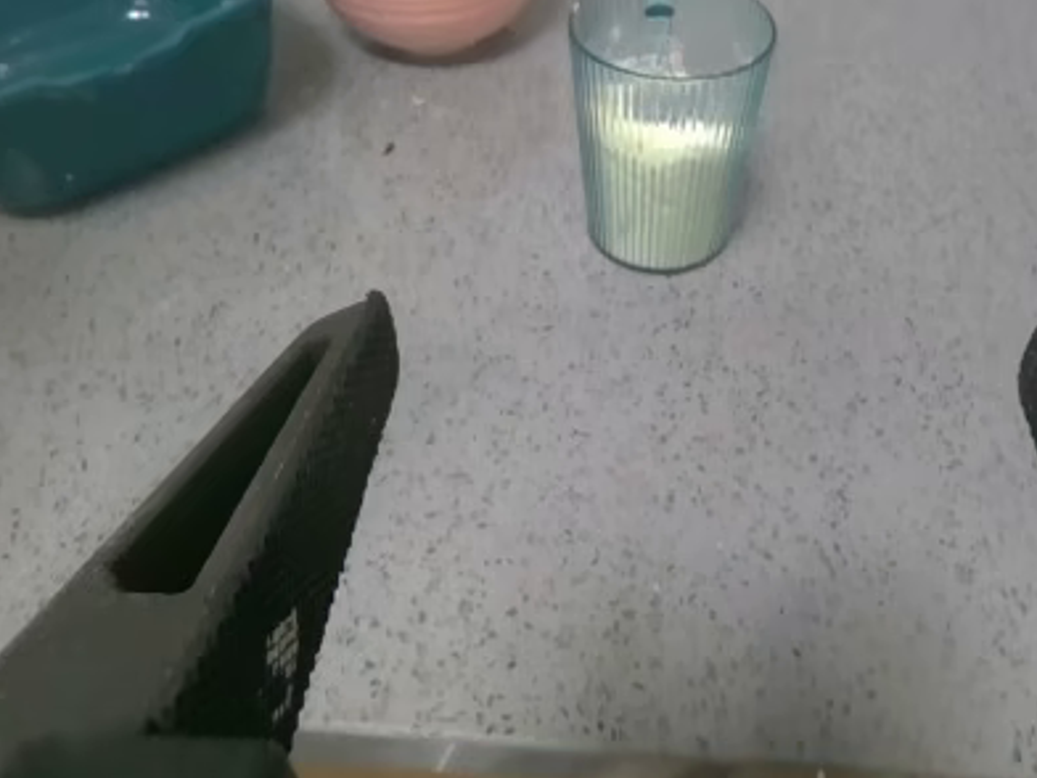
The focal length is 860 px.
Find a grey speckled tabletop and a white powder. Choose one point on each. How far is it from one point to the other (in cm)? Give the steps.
Grey speckled tabletop: pixel (908, 424), depth ≈ 35.5 cm
White powder: pixel (662, 168), depth ≈ 35.6 cm
Difference in the image plane ≈ 14.7 cm
Depth difference = 35.6 - 35.5 = 0.1 cm
Total distance = √(difference in the image plane² + depth difference²) = √(14.7² + 0.1²) = 14.7 cm
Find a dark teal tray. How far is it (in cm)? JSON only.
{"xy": [33, 41], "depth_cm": 49.1}
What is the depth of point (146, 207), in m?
0.425
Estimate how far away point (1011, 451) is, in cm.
34.7
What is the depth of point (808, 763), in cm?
27.0
